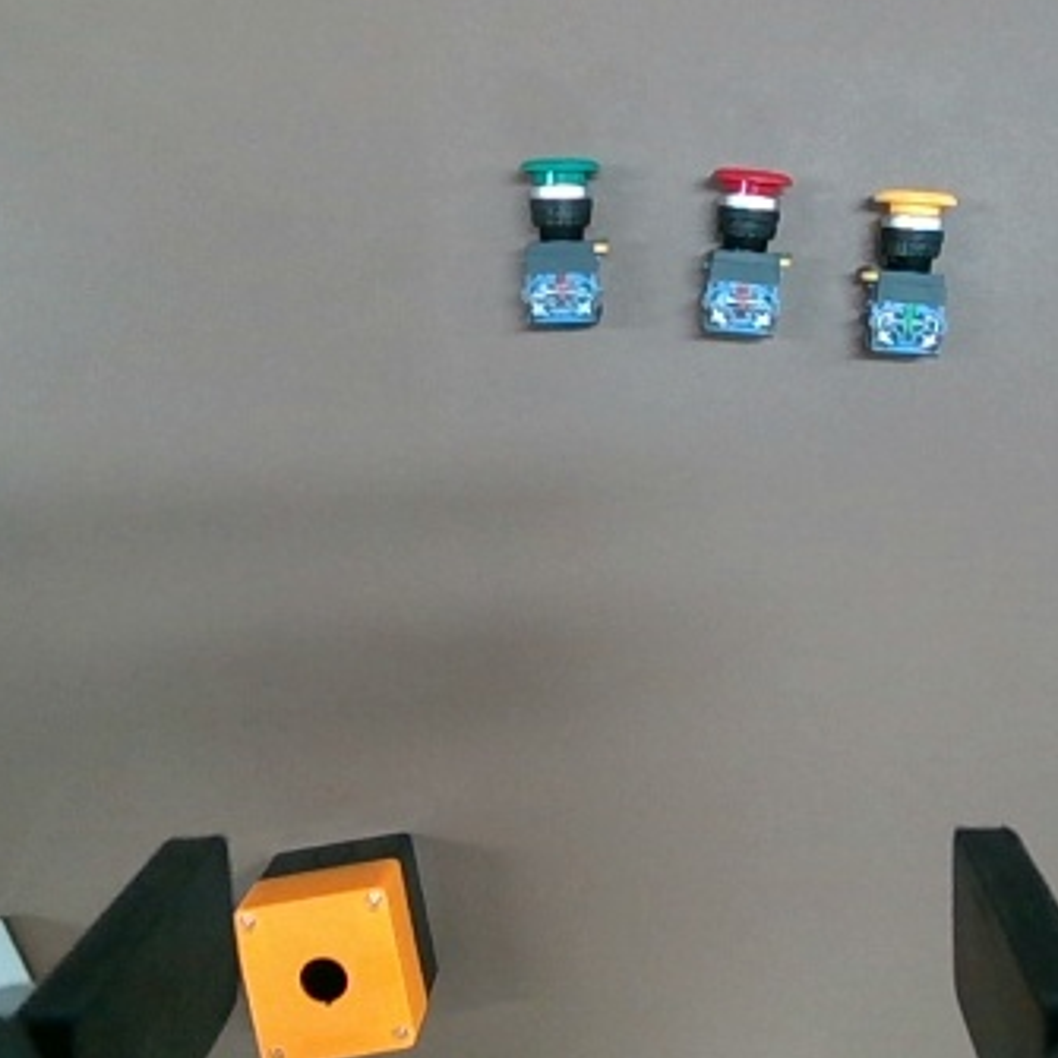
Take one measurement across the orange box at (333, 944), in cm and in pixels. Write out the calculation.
Actual size ≈ 9.7 cm
Edges: (317, 847), (353, 1056)
Size in pixels = sqrt((353 - 317)^2 + (1056 - 847)^2) = 212 px
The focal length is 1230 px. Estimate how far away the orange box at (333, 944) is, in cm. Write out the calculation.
Depth = focal length * actual size / size in pixels = 1230 * 9.7 / 212 = 56.3 cm
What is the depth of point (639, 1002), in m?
0.622
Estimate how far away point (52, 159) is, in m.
0.587
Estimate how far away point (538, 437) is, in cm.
60.0
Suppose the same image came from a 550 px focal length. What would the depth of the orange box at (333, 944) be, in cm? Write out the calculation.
Depth = focal length * actual size / size in pixels = 550 * 9.7 / 212 = 25.2 cm
